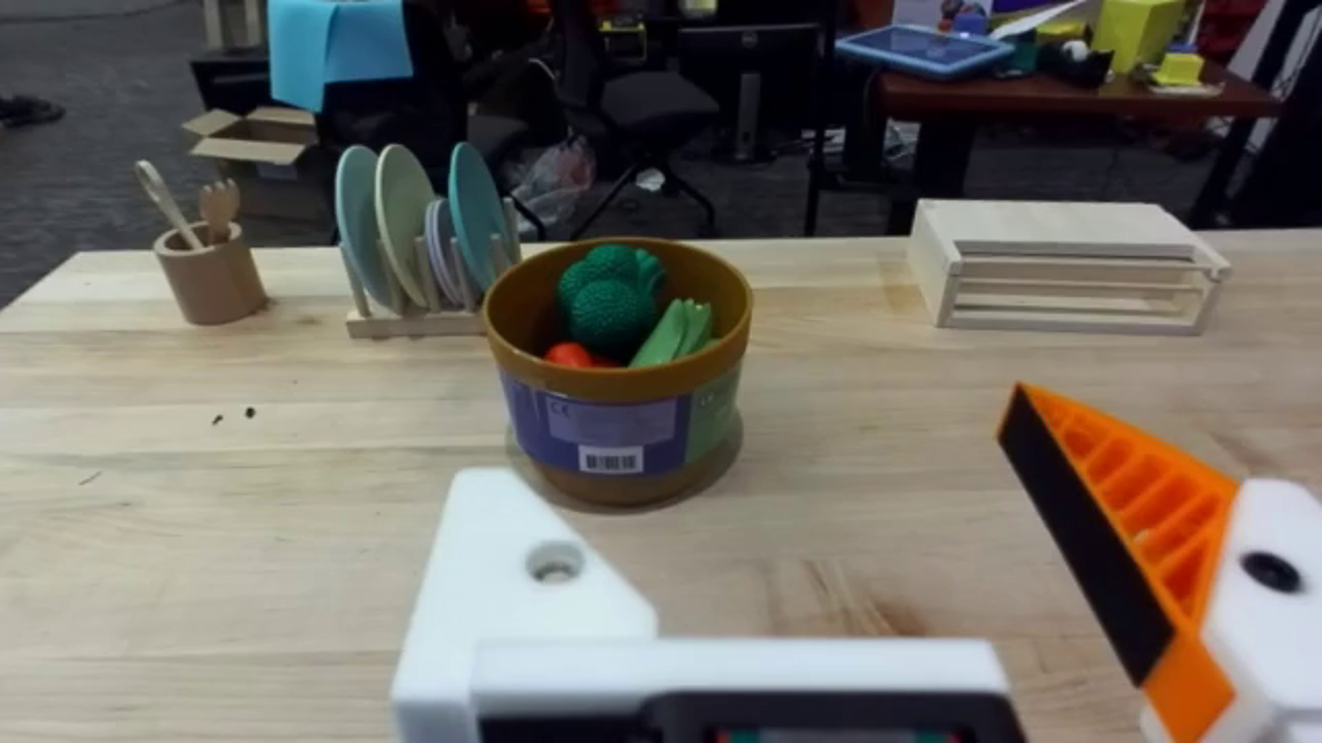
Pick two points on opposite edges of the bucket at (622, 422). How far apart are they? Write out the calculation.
True size ≈ 12.0 cm
Edges: (498, 372), (740, 372)
Size in the image = 740 − 498 = 242 px
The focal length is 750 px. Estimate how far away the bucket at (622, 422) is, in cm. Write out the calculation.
Distance from the camera = focal length × true size ÷ size in the image = 750 × 12.0 ÷ 242 = 37.2 cm
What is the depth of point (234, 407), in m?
0.480
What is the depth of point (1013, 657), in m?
0.327
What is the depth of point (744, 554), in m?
0.376
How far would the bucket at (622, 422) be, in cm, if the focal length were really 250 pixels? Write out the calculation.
Distance from the camera = focal length × true size ÷ size in the image = 250 × 12.0 ÷ 242 = 12.4 cm
